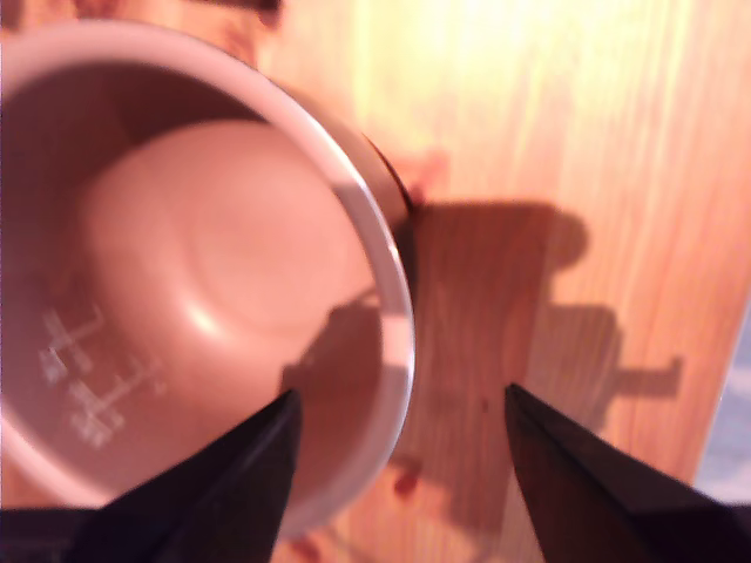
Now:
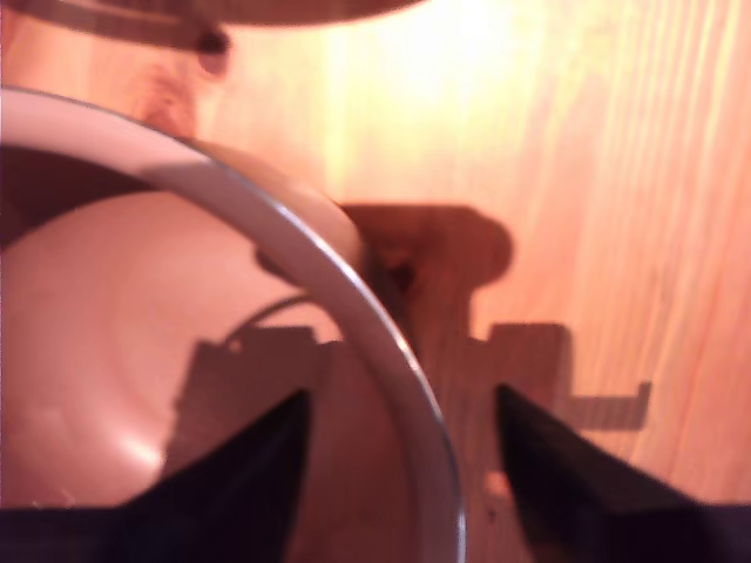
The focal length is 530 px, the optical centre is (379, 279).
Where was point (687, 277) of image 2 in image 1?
[654, 201]
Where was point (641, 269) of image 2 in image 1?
[614, 193]
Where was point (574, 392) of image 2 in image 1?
[554, 299]
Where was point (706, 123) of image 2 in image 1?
[672, 66]
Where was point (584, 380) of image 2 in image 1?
[564, 289]
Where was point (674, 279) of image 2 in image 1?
[642, 202]
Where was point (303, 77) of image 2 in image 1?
[338, 30]
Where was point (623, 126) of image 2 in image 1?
[599, 68]
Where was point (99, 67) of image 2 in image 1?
[186, 23]
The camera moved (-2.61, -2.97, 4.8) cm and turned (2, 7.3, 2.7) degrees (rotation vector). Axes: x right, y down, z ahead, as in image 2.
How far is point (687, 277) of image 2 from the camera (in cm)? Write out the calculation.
Same point in image 1: (654, 201)
Lens distortion: small
With the camera's turn undone = (654, 201) rotated by (-2, -7.3, -2.7) degrees = (569, 213)
Shift in x = 569 - 687 = -118 px
Pixels from centre = 569 - 379 = 190 px
Depth = (focal length * move right - pixels from centre * move ahead) / shift = (530 * (-2.61) - 190 * 4.8) / (-118) = (-1383.3 - 912) / (-118) = -2295.3 / (-118) = 19.5 cm
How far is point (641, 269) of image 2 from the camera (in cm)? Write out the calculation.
Same point in image 1: (614, 193)
Lens distortion: small
With the camera's turn undone = (614, 193) rotated by (-2, -7.3, -2.7) degrees = (533, 207)
Shift in x = 533 - 641 = -108 px
Pixels from centre = 533 - 379 = 154 px
Depth = (focal length * move right - pixels from centre * move ahead) / shift = (530 * (-2.61) - 154 * 4.8) / (-108) = (-1383.3 - 739.2) / (-108) = -2122.5 / (-108) = 19.7 cm
